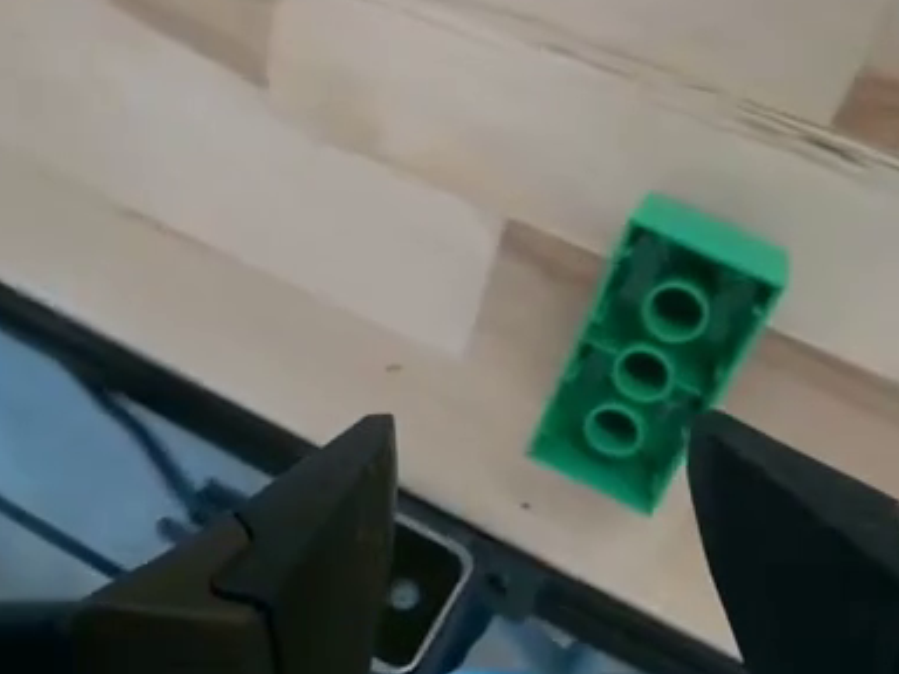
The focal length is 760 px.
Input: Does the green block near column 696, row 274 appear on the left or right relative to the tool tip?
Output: Looks like right.
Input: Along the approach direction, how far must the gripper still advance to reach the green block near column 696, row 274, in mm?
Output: That'd be 44 mm.
